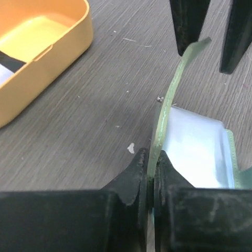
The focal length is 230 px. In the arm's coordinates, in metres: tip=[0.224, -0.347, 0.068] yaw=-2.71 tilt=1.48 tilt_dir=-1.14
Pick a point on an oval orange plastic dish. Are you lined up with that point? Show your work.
Oval orange plastic dish: at (21, 99)
Going straight down, the gripper lands at: (148, 183)
Error right in the picture ~ -0.119 m
Error up in the picture ~ 0.069 m
Picture right, in the arm's axes = (cos(yaw), sin(yaw)) = (cos(-2.71), sin(-2.71)) = (-0.908, -0.418)
Picture up, in the arm's axes = (-sin(yaw), cos(yaw)) = (0.418, -0.908)
Move = error right * picture right + error up * picture up = -0.119 * (-0.908, -0.418) + 0.069 * (0.418, -0.908) = (0.137, -0.013) m
Goal = tip + move = (0.224, -0.347) + (0.137, -0.013) = (0.361, -0.360) m
Distance to move = sqrt(0.137**2 + (-0.013)**2) = 0.138 m
Lined up (within 0.02 m)? 0.138 >= 0.02, so no
